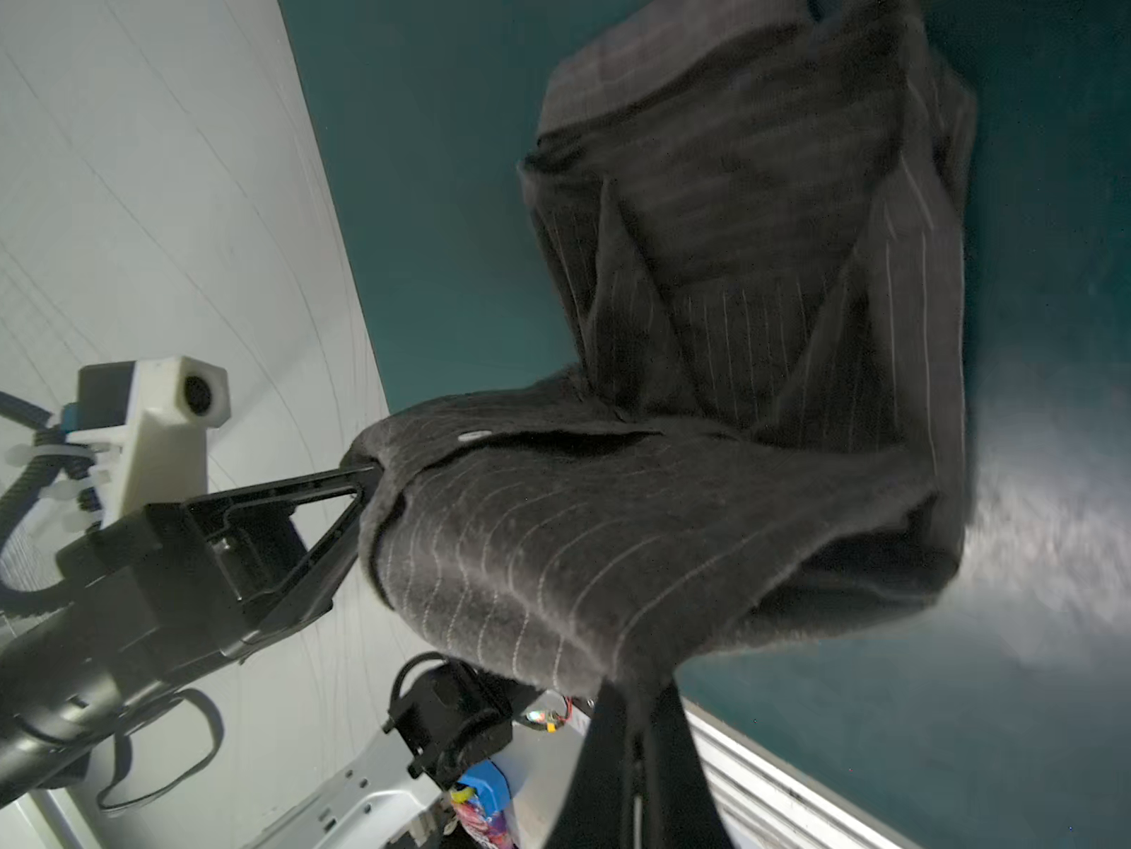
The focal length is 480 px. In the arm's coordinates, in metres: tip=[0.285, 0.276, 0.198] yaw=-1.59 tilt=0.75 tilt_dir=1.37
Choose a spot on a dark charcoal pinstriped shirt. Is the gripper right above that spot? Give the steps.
Dark charcoal pinstriped shirt: pixel (792, 429)
Going straight down, the gripper lands at: (874, 434)
Gap right in the image ≈ -0.034 m
Gap up in the image ≈ -0.005 m
Image right, in the arm's axes = (cos(yaw), sin(yaw)) = (cos(-1.59), sin(-1.59)) = (-0.019, -1.000)
Image up, in the arm's axes = (-sin(yaw), cos(yaw)) = (1.000, -0.019)
Move = gap right * image right + gap up * image up = -0.034 * (-0.019, -1.000) + (-0.005) * (1.000, -0.019) = (-0.004, 0.034) m
New position = tip + move = (0.285, 0.276) + (-0.004, 0.034) = (0.281, 0.310) m
Length of the move = sqrt((-0.004)^2 + 0.034^2) = 0.034 m
Lined up (within 0.02 m)? 0.034 >= 0.02, so no
